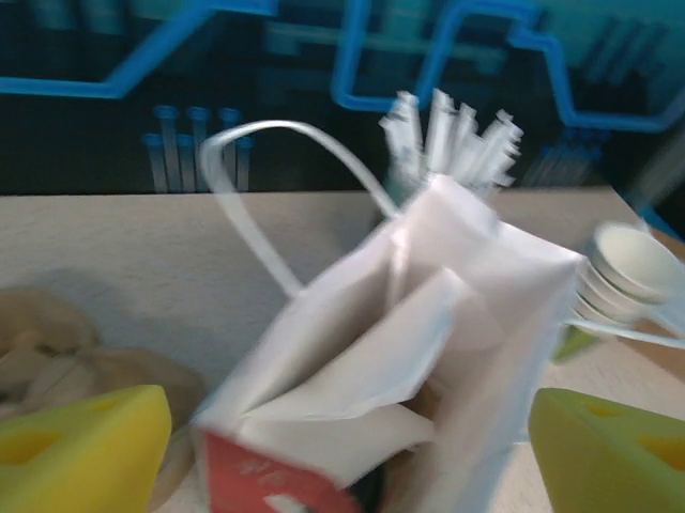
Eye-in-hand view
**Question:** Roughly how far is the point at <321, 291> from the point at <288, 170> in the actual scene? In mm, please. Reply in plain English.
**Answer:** The straight-line distance between the point at <321, 291> and the point at <288, 170> is 428 millimetres.

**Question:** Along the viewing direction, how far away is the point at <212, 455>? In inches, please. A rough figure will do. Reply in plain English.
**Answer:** In camera coordinates, the point at <212, 455> has a depth of 7 inches.

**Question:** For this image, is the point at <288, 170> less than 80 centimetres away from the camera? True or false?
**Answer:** True

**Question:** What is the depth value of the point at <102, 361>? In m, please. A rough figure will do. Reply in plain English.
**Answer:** In camera coordinates, the point at <102, 361> has a depth of 0.32 metres.

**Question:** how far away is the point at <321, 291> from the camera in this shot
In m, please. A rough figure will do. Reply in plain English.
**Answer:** The point at <321, 291> has a depth from the camera of 0.20 metres.

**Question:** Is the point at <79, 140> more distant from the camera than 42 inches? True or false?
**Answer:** False

